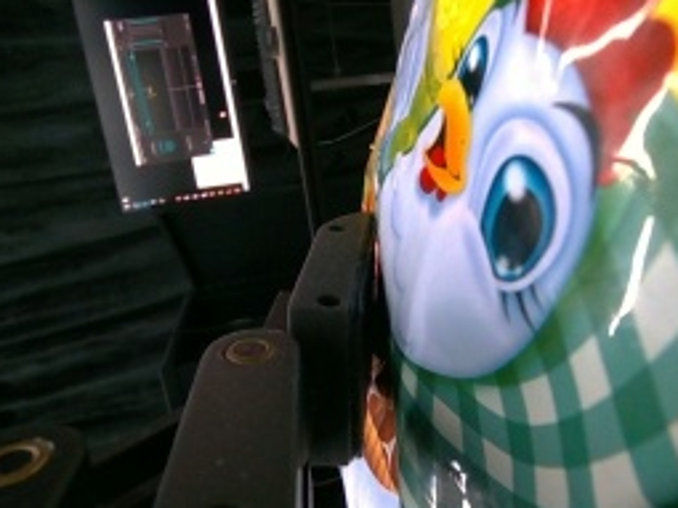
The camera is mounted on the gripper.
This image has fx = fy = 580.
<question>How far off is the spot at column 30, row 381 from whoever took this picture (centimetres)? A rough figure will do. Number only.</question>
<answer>219</answer>
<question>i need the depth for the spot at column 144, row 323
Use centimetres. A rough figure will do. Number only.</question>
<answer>214</answer>
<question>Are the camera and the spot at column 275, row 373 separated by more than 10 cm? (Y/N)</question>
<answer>N</answer>
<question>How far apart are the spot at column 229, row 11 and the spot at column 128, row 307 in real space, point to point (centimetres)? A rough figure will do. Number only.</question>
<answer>107</answer>
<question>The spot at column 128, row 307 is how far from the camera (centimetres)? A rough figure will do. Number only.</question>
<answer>212</answer>
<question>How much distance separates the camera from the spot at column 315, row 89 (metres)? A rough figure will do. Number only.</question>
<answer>1.55</answer>
